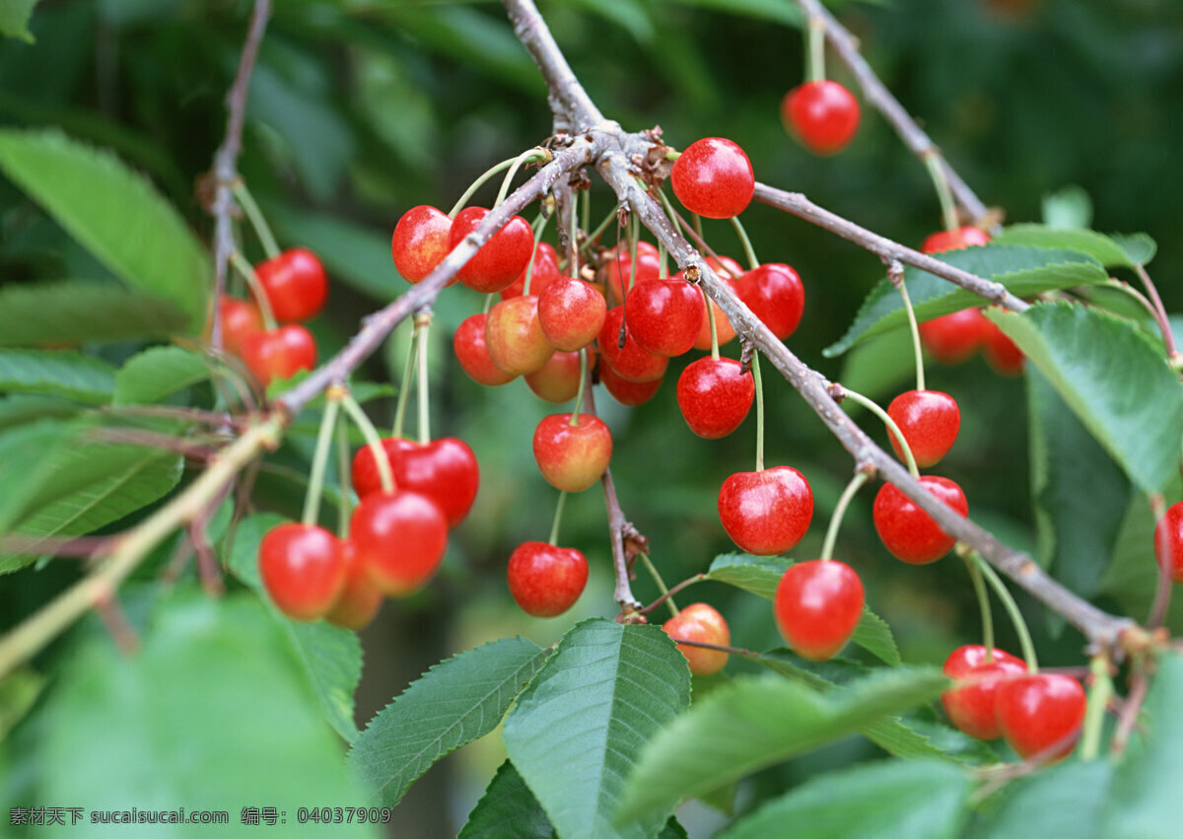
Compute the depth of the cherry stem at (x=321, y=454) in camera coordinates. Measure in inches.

about 10.9in

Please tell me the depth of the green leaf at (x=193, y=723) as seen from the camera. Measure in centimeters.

about 24.7cm

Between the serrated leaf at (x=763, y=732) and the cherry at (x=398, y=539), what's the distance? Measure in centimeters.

about 8.3cm

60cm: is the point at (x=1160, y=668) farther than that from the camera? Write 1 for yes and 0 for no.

0

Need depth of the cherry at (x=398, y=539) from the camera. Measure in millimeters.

about 288mm

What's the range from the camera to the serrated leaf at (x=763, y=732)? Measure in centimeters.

about 27.2cm

